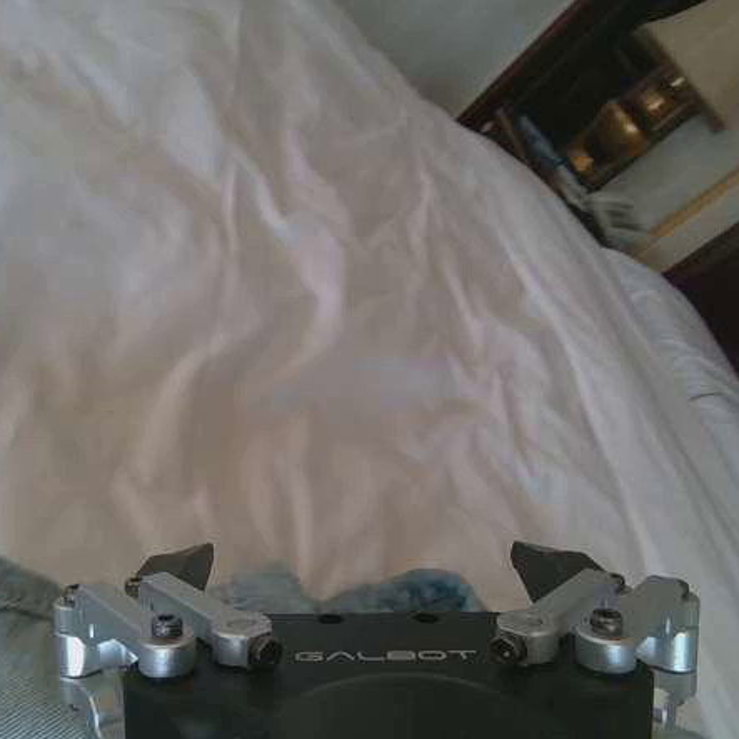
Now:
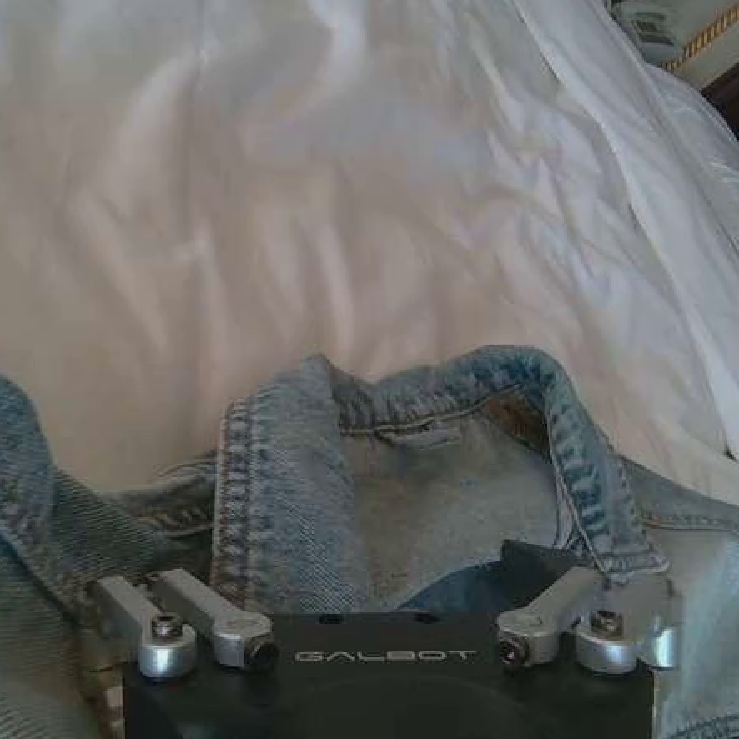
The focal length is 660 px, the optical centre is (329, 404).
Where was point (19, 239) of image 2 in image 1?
[75, 520]
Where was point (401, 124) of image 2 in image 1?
[368, 367]
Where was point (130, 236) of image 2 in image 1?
[150, 503]
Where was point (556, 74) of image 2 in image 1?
[520, 279]
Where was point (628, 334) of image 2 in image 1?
[566, 528]
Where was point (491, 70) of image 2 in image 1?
[457, 291]
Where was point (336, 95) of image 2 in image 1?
[315, 354]
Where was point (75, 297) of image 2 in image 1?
[109, 560]
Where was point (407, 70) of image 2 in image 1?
[376, 321]
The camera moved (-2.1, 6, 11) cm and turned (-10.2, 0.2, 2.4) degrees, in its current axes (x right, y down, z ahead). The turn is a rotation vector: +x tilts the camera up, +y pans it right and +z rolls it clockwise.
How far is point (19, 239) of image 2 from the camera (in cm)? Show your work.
In image 1: (75, 520)
Lens distortion: small
Corrected for the turn = (75, 520) rotated by (10.2, -0.2, -2.4) degrees = (79, 412)
Parallax in y = 412 - 239 = 173 px
Pixels from centre = 412 - 404 = 8 px
Depth = (focal length · move down - pixels from centre · move ahead) / parallax = (660 · 6 - 8 · 11) / 173 = (3960 - 88) / 173 = 3872 / 173 = 22.4 cm
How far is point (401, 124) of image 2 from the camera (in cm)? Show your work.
In image 1: (368, 367)
Lens distortion: small
Corrected for the turn = (368, 367) rotated by (10.2, -0.2, -2.4) degrees = (363, 245)
Parallax in y = 245 - 124 = 121 px
Pixels from centre = 245 - 404 = -159 px
Depth = (focal length · move down - pixels from centre · move ahead) / parallax = (660 · 6 - (-159) · 11) / 121 = (3960 - (-1749)) / 121 = 5709 / 121 = 47.2 cm
